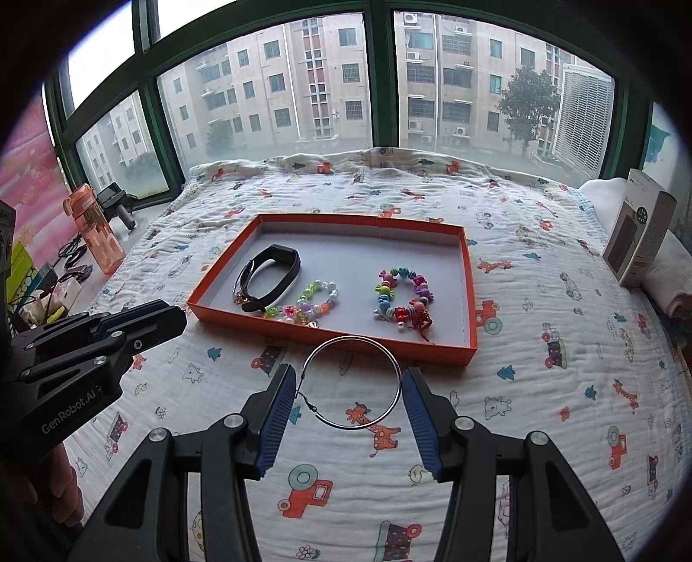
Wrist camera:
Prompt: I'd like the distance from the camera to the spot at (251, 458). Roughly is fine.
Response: 6 cm.

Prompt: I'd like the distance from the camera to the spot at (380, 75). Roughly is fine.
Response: 38 cm.

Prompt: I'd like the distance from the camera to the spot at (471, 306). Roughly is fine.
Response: 24 cm.

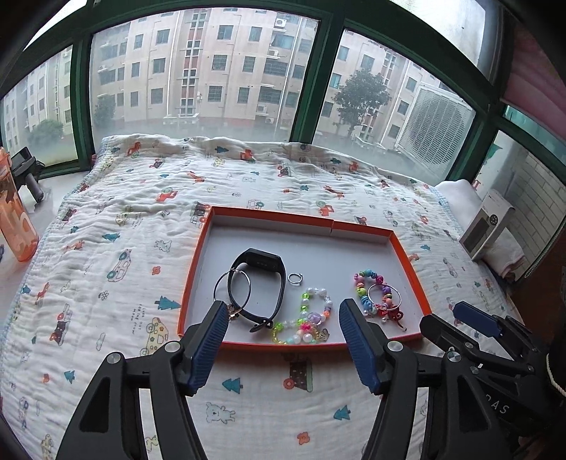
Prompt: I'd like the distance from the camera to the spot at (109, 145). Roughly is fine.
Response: 36 cm.

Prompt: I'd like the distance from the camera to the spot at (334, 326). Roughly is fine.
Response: 23 cm.

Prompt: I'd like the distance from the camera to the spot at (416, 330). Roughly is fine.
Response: 24 cm.

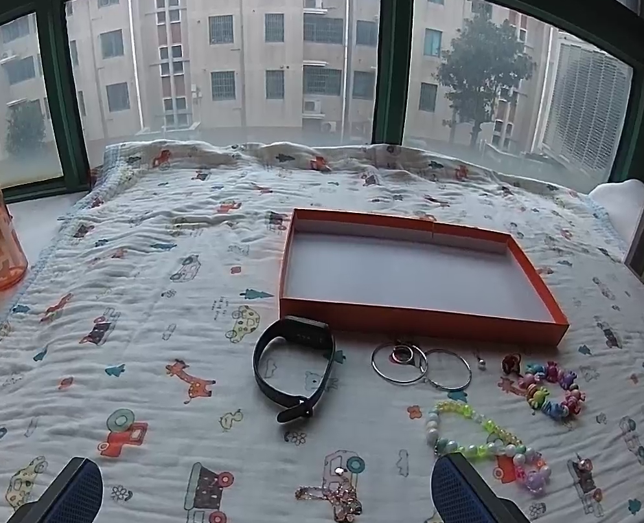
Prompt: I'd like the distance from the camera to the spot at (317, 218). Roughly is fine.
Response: 51 cm.

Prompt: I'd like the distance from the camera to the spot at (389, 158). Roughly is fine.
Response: 71 cm.

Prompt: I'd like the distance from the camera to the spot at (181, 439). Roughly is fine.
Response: 25 cm.

